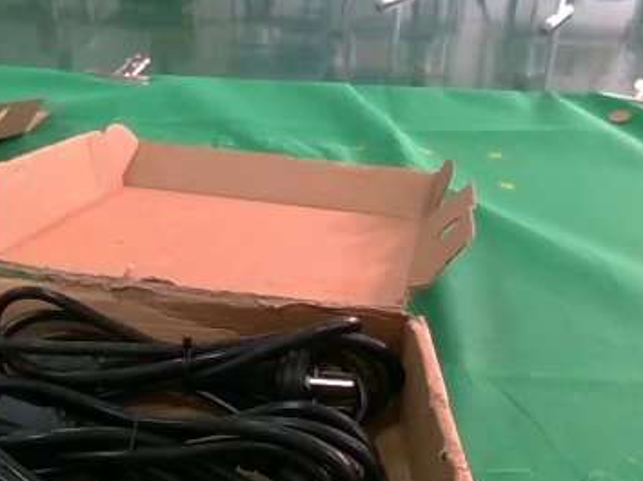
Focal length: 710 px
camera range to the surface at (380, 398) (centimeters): 32
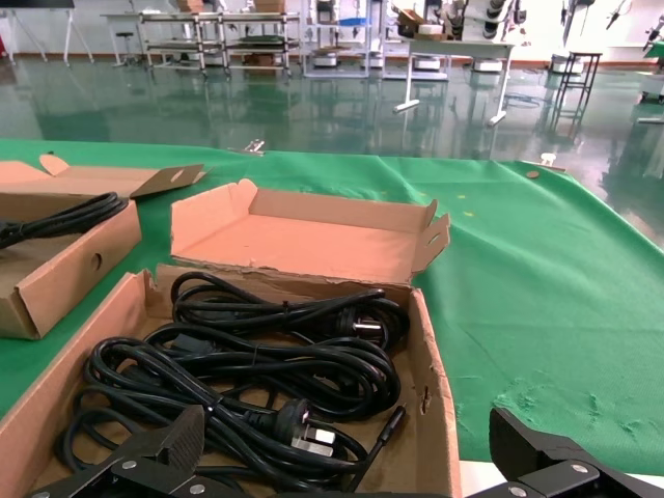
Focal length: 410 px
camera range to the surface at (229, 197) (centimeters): 50
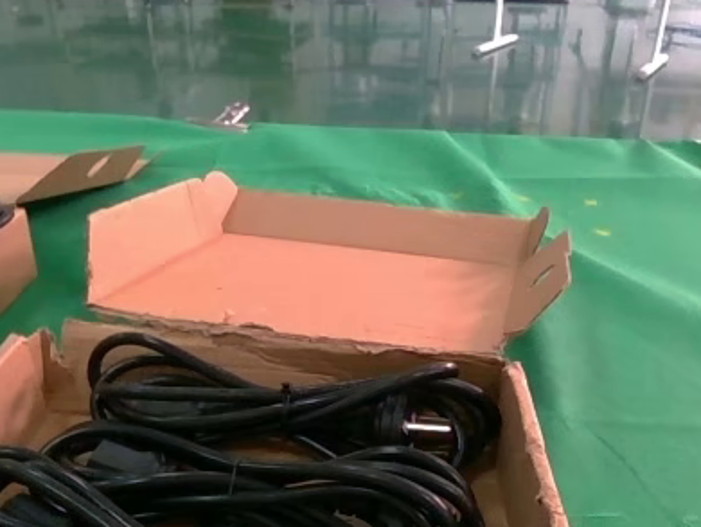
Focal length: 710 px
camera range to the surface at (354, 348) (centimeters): 35
